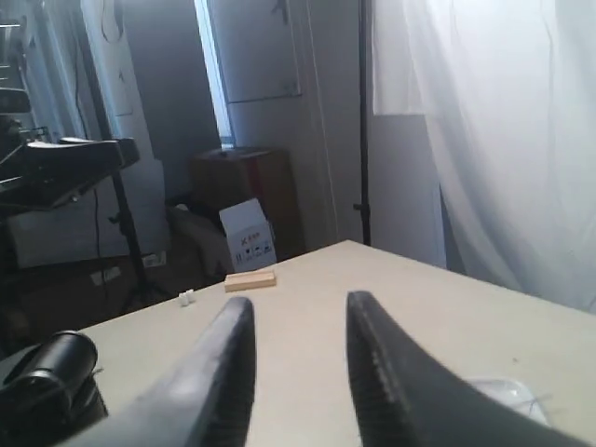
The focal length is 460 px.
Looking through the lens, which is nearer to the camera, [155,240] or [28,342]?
[28,342]

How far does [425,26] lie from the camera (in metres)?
1.085

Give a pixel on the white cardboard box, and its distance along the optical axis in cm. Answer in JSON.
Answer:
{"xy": [248, 237], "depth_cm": 197.0}

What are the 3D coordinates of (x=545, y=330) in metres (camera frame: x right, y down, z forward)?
(0.383, 0.194, 0.714)

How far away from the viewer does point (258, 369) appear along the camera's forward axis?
715 mm

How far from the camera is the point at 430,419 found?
64mm

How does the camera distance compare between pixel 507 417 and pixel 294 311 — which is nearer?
pixel 507 417

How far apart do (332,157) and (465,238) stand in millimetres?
798

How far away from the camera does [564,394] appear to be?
22.42 inches

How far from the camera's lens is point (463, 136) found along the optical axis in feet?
3.560

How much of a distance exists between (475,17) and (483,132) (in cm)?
24.1

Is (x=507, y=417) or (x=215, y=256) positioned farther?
(x=215, y=256)

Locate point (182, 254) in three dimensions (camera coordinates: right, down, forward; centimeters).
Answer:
(-53.3, 23.7, 215.6)

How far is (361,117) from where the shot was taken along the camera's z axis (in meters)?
1.319

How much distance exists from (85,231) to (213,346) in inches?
78.91

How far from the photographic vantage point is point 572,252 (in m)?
0.906

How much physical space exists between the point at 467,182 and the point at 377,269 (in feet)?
1.092

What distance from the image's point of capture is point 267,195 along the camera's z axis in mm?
2187
